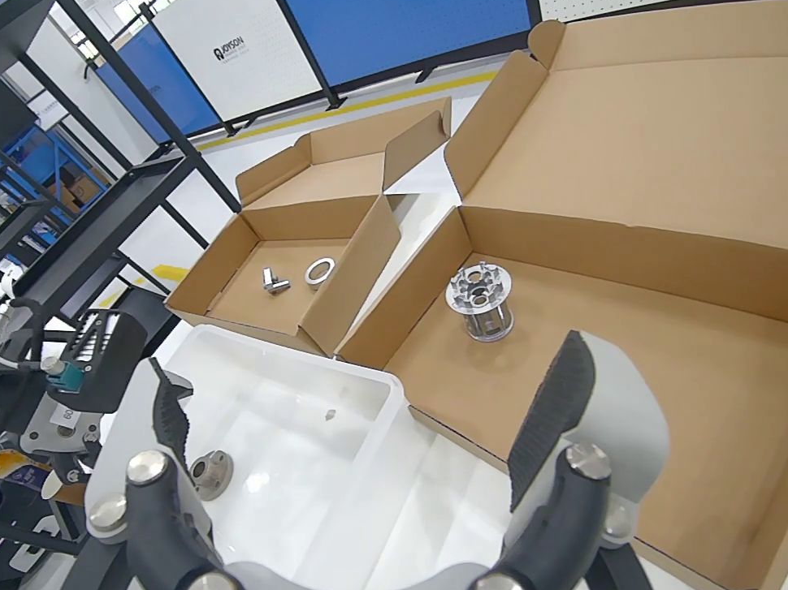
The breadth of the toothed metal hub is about 4.9 cm.
